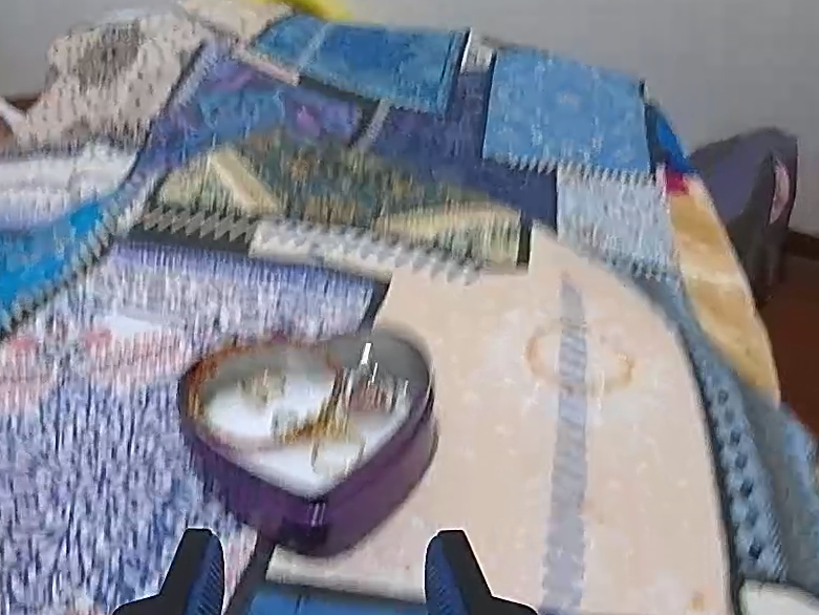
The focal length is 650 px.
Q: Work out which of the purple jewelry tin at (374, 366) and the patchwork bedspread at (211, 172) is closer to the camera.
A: purple jewelry tin
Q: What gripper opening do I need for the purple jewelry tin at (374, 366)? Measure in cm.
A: 8.8
